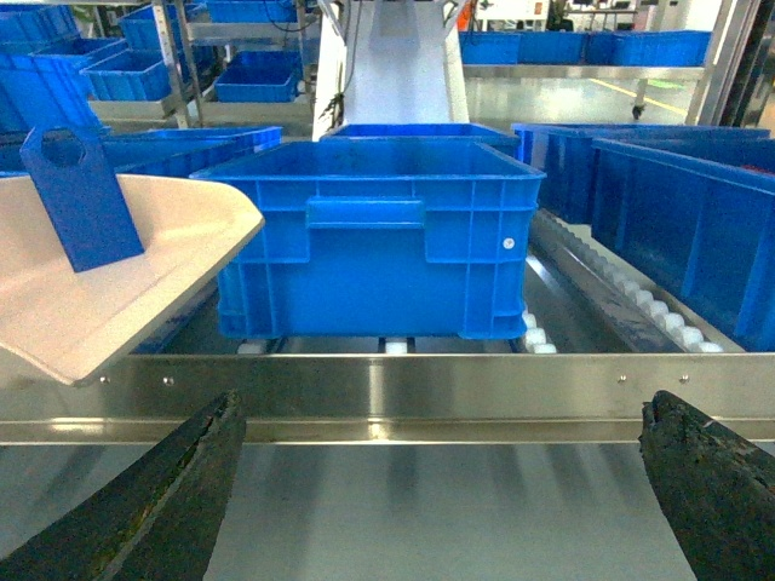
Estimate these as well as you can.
Question: Looking at this frame, how far are the fingertips from the tray near x=110, y=277 (cm)?
Answer: Approximately 30.9 cm.

